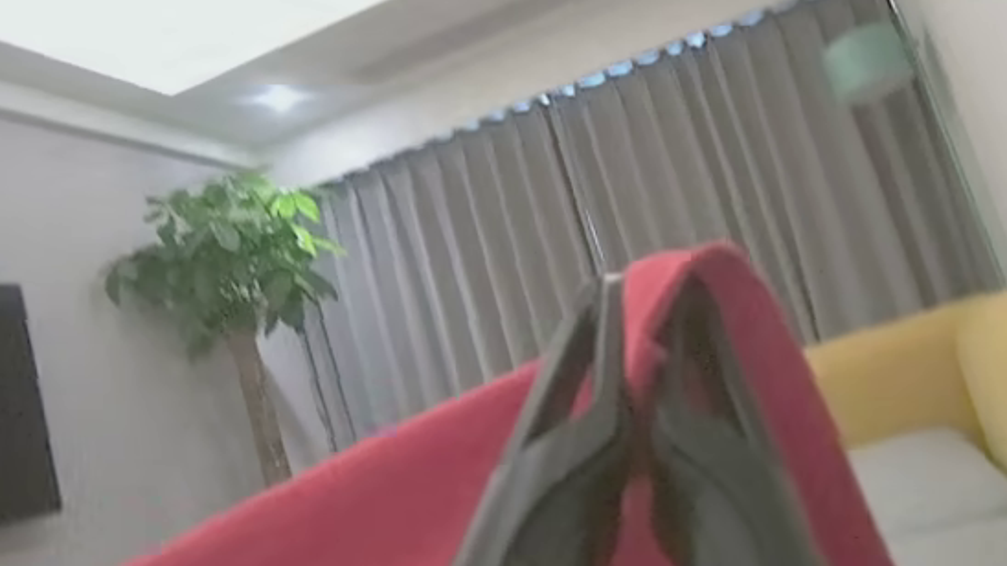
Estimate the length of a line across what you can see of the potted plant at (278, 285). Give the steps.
Actual size ~ 66.8 cm
Opposite edges: (196, 357), (331, 241)
Size in the image = sqrt((331 - 196)**2 + (357 - 241)**2) = 178 px
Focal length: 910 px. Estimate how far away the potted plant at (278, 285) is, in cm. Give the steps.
Distance = focal length * actual size / size in the image = 910 * 66.8 / 178 = 341.5 cm
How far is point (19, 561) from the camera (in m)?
2.556
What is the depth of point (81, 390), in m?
2.945
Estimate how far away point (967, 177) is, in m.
3.479
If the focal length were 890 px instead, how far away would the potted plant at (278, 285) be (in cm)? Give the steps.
Distance = focal length * actual size / size in the image = 890 * 66.8 / 178 = 334.0 cm
